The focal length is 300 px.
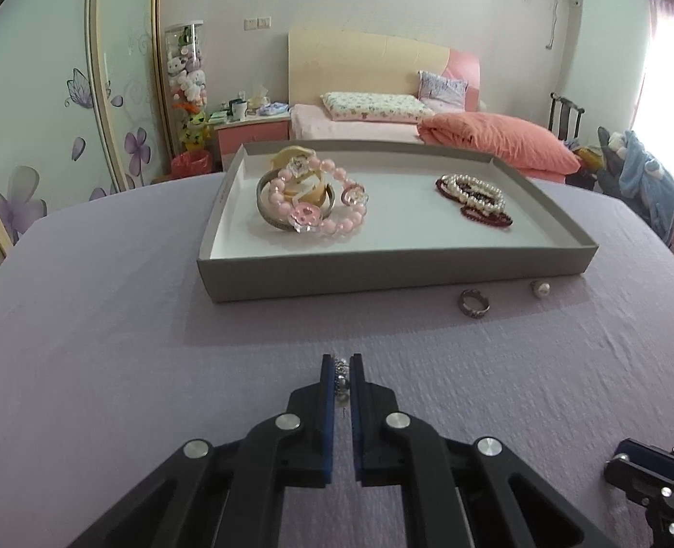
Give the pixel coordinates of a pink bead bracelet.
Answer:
[338, 213]

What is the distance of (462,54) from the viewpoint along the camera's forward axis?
1.709m

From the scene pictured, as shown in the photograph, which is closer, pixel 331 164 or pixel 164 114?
pixel 331 164

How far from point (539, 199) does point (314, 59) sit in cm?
193.9

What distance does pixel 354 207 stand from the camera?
24.5 cm

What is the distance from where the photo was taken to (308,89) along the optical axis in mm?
1741

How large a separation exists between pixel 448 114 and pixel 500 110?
1.525 metres

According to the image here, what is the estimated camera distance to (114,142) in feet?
3.218

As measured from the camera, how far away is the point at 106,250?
0.216m

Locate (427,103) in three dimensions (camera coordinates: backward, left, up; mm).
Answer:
(-1761, -620, 1199)

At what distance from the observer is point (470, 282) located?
197mm

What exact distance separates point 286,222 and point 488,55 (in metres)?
2.718

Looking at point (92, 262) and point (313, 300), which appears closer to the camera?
point (313, 300)

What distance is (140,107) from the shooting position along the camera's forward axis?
4.037 feet

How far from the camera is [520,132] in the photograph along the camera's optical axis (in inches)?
40.80

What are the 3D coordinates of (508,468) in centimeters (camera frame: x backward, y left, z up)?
(-5.1, -4.1, -4.6)

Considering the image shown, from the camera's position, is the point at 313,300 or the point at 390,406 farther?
the point at 313,300

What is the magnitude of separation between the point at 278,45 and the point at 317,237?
2036 mm
